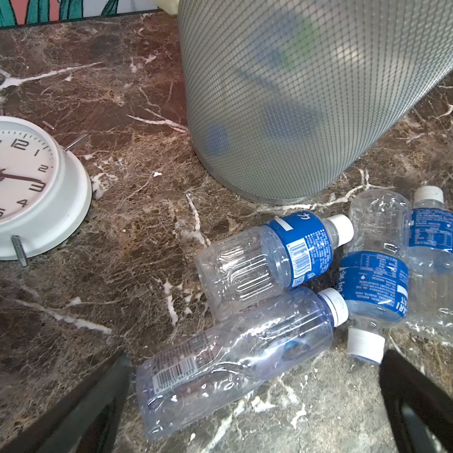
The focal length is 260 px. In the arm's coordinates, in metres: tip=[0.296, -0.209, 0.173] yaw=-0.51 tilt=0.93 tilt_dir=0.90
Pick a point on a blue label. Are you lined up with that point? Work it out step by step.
Blue label: pixel (301, 231)
Where the gripper would land if it went straight down: (220, 357)
Gap right in the picture ≈ 0.069 m
Gap up in the picture ≈ 0.095 m
Picture right, in the arm's axes = (cos(yaw), sin(yaw)) = (cos(-0.51), sin(-0.51)) = (0.873, -0.488)
Picture up, in the arm's axes = (-sin(yaw), cos(yaw)) = (0.488, 0.873)
Move = gap right × picture right + gap up × picture up = 0.069 × (0.873, -0.488) + 0.095 × (0.488, 0.873) = (0.107, 0.049) m
New position = tip + move = (0.296, -0.209) + (0.107, 0.049) = (0.403, -0.160) m
Distance to move = √(0.107² + 0.049²) = 0.118 m
Lined up (within 0.02 m)? 0.118 ≥ 0.02, so no
